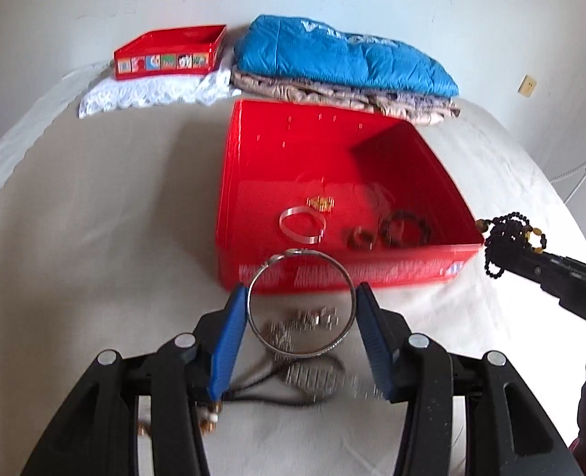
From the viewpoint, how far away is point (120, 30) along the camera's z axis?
490 millimetres

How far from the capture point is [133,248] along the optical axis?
0.239 m

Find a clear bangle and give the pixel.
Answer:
(303,225)

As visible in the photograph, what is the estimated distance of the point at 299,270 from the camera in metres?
0.205

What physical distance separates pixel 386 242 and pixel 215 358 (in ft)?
0.840

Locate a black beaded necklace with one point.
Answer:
(508, 239)

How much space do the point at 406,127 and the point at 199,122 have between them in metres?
0.313

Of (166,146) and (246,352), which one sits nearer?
(246,352)

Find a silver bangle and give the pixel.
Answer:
(301,303)

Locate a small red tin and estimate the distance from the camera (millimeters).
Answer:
(170, 54), 409 millimeters

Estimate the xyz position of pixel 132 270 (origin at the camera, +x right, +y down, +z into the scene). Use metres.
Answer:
(-0.151, 0.032, 0.226)

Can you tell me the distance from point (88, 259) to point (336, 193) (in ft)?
0.960

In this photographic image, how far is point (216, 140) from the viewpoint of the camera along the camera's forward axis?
0.356 meters

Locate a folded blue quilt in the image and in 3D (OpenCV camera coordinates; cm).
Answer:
(341,54), at (9.0, -34.6, 42.6)

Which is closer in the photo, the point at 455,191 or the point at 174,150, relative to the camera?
the point at 455,191

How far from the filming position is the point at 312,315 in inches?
9.05

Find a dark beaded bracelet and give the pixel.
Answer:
[406, 227]

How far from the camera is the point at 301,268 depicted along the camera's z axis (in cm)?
20.2

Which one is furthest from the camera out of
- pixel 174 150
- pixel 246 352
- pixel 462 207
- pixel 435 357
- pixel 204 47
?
pixel 204 47

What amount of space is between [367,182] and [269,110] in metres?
0.161

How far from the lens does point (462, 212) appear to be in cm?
25.6

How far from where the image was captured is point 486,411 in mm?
44

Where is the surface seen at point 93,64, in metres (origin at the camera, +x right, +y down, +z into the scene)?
(-0.623, -0.517, 0.538)
